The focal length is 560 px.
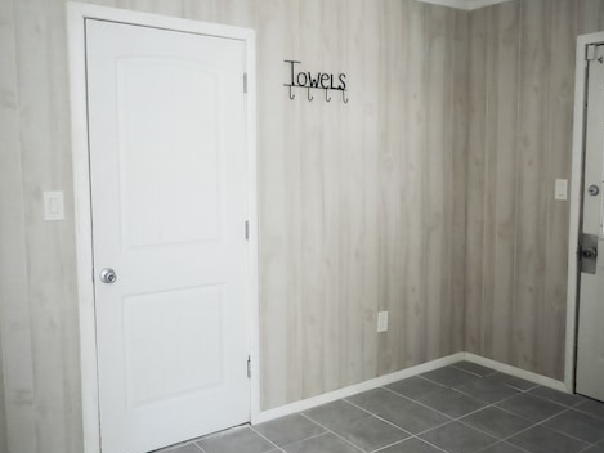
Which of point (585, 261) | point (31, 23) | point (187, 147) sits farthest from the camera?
point (585, 261)

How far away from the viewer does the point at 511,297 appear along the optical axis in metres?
3.79

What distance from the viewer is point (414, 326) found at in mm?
3853

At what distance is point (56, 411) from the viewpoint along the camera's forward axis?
2.62 meters

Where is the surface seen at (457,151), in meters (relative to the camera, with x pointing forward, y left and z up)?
(3.96, -1.12, 0.54)

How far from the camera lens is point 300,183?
10.7ft

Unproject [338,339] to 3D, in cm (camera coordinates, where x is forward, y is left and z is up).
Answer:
(349, -23, -69)

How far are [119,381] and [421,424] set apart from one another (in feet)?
5.30

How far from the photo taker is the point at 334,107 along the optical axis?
3333mm

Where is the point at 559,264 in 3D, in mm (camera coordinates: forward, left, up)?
(3486, -1634, -242)

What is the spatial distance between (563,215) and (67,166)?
281cm

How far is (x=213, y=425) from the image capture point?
3072 millimetres

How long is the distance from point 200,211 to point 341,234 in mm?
929

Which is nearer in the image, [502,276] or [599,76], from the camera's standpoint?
[599,76]

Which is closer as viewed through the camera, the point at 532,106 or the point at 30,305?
the point at 30,305

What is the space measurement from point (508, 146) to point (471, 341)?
1.44 m

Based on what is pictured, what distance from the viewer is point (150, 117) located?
9.02 feet

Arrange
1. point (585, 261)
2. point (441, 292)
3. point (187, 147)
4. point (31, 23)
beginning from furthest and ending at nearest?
point (441, 292)
point (585, 261)
point (187, 147)
point (31, 23)

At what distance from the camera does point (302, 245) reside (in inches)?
130

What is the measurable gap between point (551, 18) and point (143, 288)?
113 inches

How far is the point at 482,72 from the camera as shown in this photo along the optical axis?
3.84 meters

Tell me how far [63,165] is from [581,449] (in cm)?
283

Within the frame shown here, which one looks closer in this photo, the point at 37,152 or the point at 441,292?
the point at 37,152
